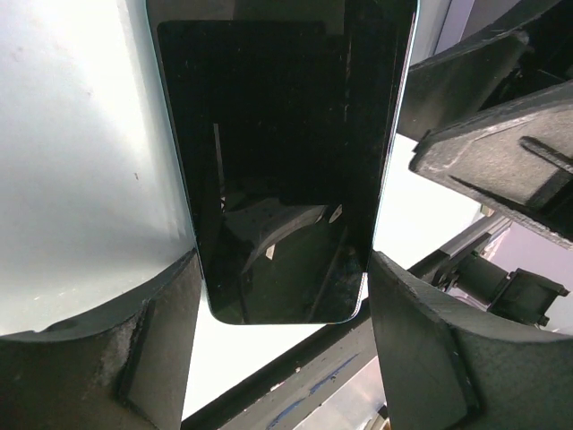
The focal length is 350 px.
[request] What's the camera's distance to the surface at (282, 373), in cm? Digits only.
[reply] 29
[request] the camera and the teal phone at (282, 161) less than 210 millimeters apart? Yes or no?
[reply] yes
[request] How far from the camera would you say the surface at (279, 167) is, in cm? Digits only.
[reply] 12
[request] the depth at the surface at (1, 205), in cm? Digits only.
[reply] 9
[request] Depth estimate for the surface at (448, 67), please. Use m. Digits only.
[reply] 0.14
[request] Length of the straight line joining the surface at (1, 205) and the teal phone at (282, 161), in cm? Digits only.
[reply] 8
